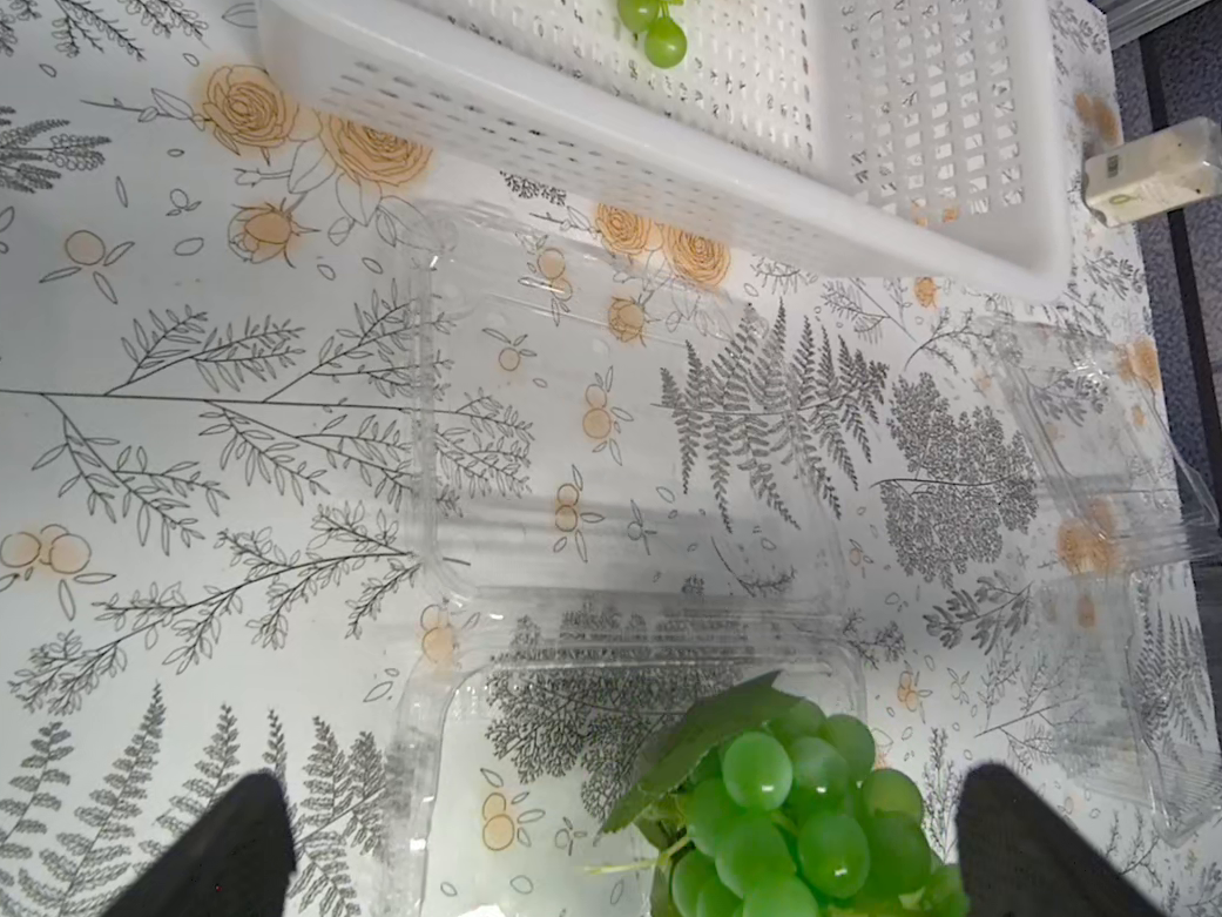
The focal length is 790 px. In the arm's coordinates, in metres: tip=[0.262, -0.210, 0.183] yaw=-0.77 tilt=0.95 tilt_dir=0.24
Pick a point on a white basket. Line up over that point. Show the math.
White basket: pixel (864, 67)
Spot straight below the gripper: (261, 689)
Offset right in the image ~ 0.257 m
Offset up in the image ~ 0.273 m
Image right, in the arm's axes = (cos(yaw), sin(yaw)) = (cos(-0.77), sin(-0.77)) = (0.718, -0.696)
Image up, in the arm's axes = (-sin(yaw), cos(yaw)) = (0.696, 0.718)
Move = offset right * image right + offset up * image up = 0.257 * (0.718, -0.696) + 0.273 * (0.696, 0.718) = (0.375, 0.017) m
Goal = tip + move = (0.262, -0.210) + (0.375, 0.017) = (0.637, -0.193) m
Length of the move = sqrt(0.375**2 + 0.017**2) = 0.375 m
Lined up before moving (within 0.02 m)? 0.375 >= 0.02, so no
